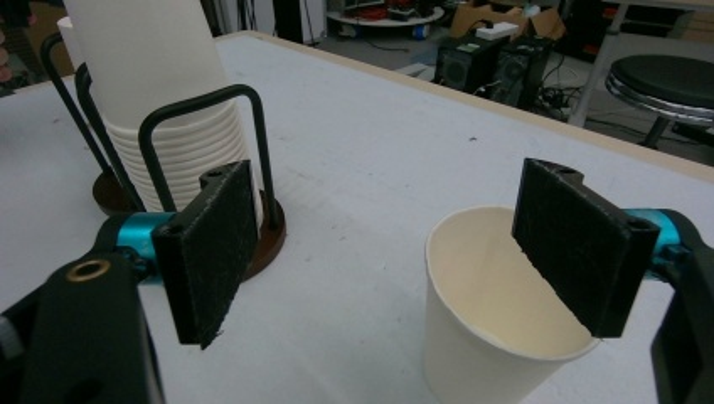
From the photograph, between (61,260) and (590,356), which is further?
(61,260)

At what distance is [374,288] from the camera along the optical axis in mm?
253

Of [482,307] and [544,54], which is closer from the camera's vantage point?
[482,307]

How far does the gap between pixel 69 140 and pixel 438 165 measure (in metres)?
0.408

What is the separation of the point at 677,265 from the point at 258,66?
1.961ft

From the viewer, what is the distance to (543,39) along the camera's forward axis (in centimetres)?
166.6

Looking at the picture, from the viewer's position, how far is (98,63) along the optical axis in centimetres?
17.8

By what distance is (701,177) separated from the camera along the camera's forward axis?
0.345 meters

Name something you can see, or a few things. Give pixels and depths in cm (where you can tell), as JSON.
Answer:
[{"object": "cup", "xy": [495, 329], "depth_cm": 22.1}, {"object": "rack", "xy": [261, 241]}]

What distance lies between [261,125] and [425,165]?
0.187m

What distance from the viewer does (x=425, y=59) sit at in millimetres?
2433

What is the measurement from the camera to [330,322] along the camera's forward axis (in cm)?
23.3

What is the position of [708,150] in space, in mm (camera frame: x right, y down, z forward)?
(1404, -208, 1449)

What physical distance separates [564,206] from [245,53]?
650 millimetres

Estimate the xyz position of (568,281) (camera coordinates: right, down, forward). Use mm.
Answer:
(53, 20, 91)

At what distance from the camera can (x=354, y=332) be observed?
0.748 feet

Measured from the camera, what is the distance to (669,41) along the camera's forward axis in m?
1.338

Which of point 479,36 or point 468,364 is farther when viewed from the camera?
point 479,36
